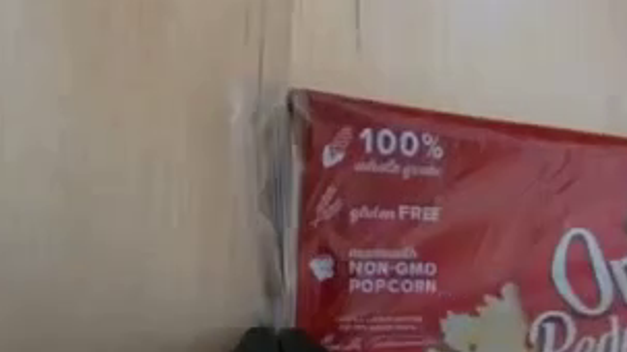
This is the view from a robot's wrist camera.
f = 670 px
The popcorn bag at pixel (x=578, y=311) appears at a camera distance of 5in.
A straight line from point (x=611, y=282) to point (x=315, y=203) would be 3in long.
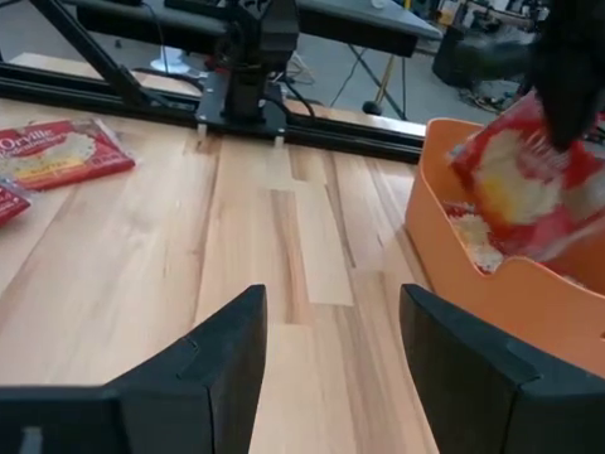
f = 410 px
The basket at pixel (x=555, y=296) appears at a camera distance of 10in.
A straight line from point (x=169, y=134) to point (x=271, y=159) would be 5in long.
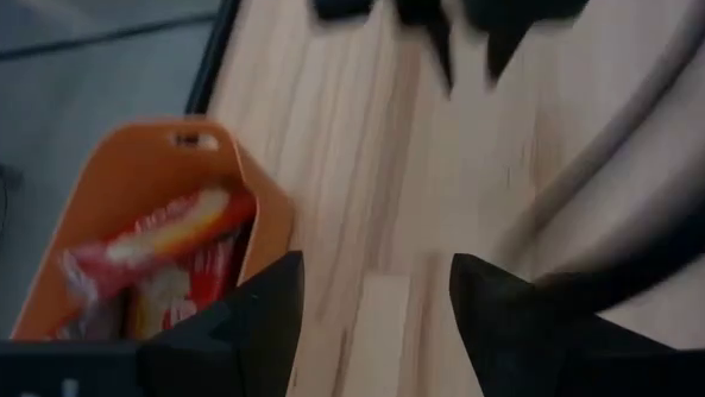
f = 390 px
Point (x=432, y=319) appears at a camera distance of 12in.
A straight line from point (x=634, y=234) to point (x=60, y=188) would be 96in long.
